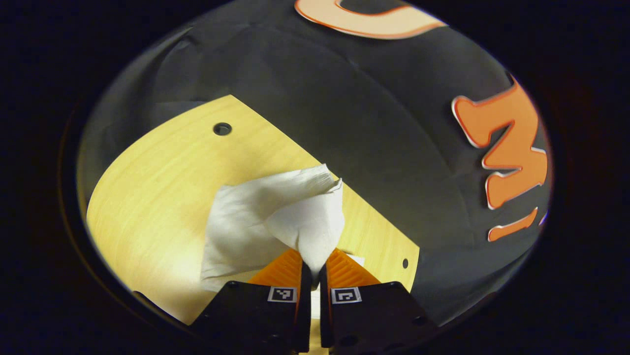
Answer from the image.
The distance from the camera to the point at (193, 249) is 0.206 metres.
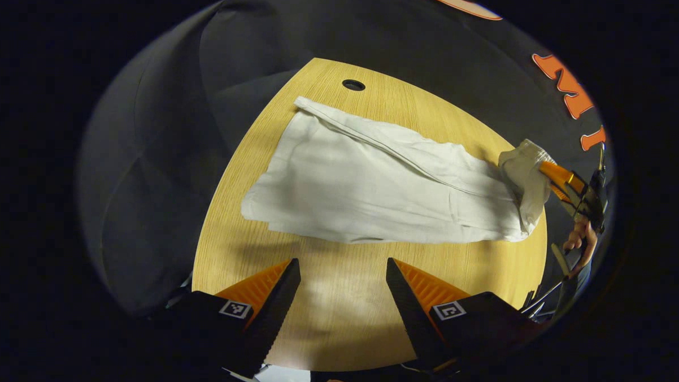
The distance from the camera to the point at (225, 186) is 0.145 metres.
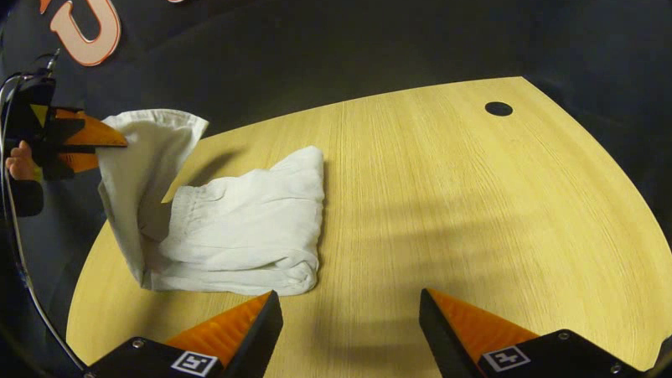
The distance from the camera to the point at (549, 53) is 0.246 metres.
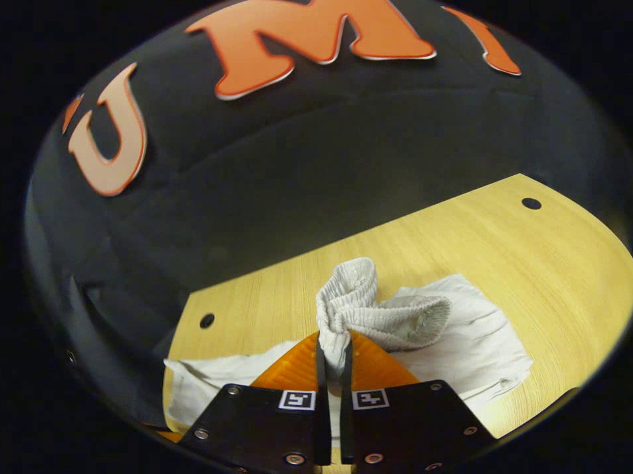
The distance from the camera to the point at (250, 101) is 0.216 metres.
